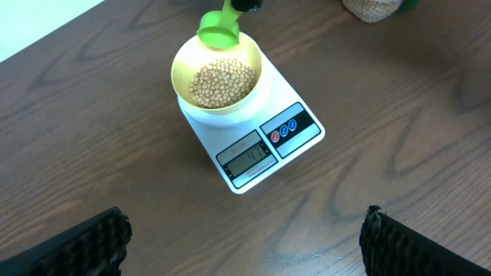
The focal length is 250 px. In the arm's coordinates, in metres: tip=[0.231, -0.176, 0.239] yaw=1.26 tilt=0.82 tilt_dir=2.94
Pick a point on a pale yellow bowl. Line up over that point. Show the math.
Pale yellow bowl: pixel (195, 56)
Going straight down, the gripper lands at: (268, 230)
Gap right in the image ≈ -0.094 m
Gap up in the image ≈ 0.228 m
Image right, in the arm's axes = (cos(yaw), sin(yaw)) = (cos(1.26), sin(1.26)) = (0.306, 0.952)
Image up, in the arm's axes = (-sin(yaw), cos(yaw)) = (-0.952, 0.306)
Move = gap right × image right + gap up × image up = -0.094 × (0.306, 0.952) + 0.228 × (-0.952, 0.306) = (-0.246, -0.020) m
New position = tip + move = (0.231, -0.176) + (-0.246, -0.020) = (-0.015, -0.196) m
Distance to move = √((-0.246)² + (-0.020)²) = 0.247 m
Lined up before moving (within 0.02 m)? 0.247 ≥ 0.02, so no
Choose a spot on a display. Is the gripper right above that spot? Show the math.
Display: pixel (255, 154)
Going straight down, the gripper lands at: (268, 230)
Gap right in the image ≈ -0.015 m
Gap up in the image ≈ 0.096 m
Image right, in the arm's axes = (cos(yaw), sin(yaw)) = (cos(1.26), sin(1.26)) = (0.306, 0.952)
Image up, in the arm's axes = (-sin(yaw), cos(yaw)) = (-0.952, 0.306)
Move = gap right × image right + gap up × image up = -0.015 × (0.306, 0.952) + 0.096 × (-0.952, 0.306) = (-0.096, 0.015) m
New position = tip + move = (0.231, -0.176) + (-0.096, 0.015) = (0.135, -0.161) m
Distance to move = √((-0.096)² + 0.015²) = 0.097 m
Lined up (within 0.02 m)? 0.097 ≥ 0.02, so no
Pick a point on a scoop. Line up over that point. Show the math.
Scoop: pixel (217, 31)
Going straight down, the gripper lands at: (268, 230)
Gap right in the image ≈ -0.045 m
Gap up in the image ≈ 0.198 m
Image right, in the arm's axes = (cos(yaw), sin(yaw)) = (cos(1.26), sin(1.26)) = (0.306, 0.952)
Image up, in the arm's axes = (-sin(yaw), cos(yaw)) = (-0.952, 0.306)
Move = gap right × image right + gap up × image up = -0.045 × (0.306, 0.952) + 0.198 × (-0.952, 0.306) = (-0.202, 0.018) m
New position = tip + move = (0.231, -0.176) + (-0.202, 0.018) = (0.029, -0.158) m
Distance to move = √((-0.202)² + 0.018²) = 0.203 m
Lined up before moving (within 0.02 m)? 0.203 ≥ 0.02, so no
